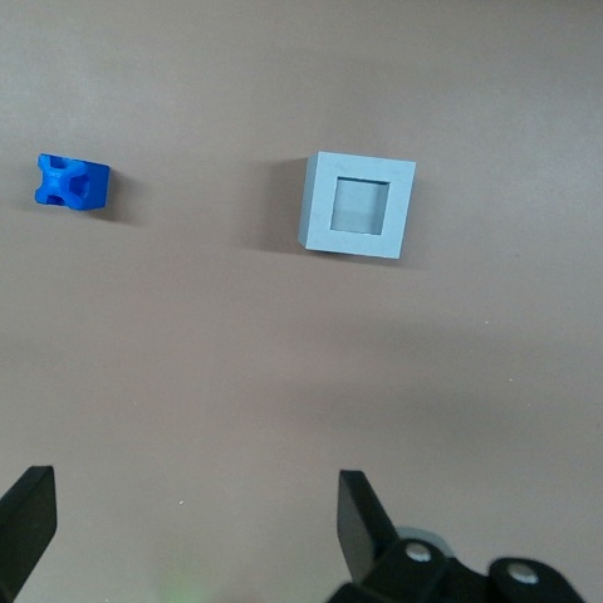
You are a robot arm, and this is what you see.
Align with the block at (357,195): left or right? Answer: right
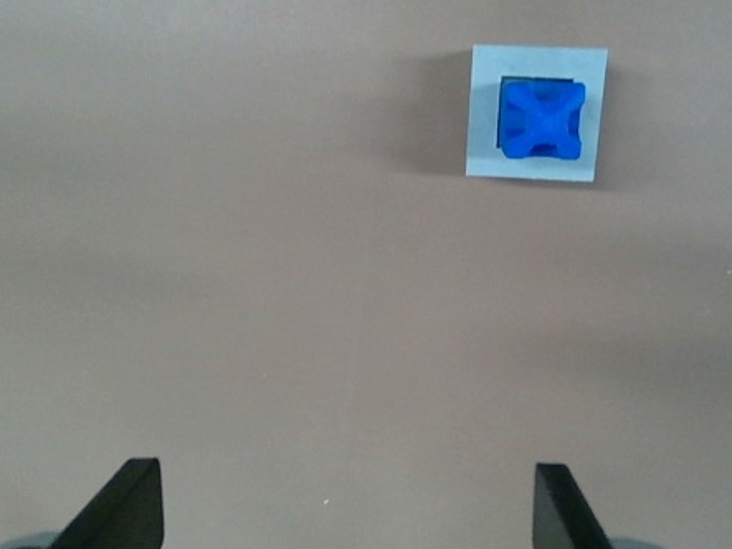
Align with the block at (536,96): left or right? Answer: right
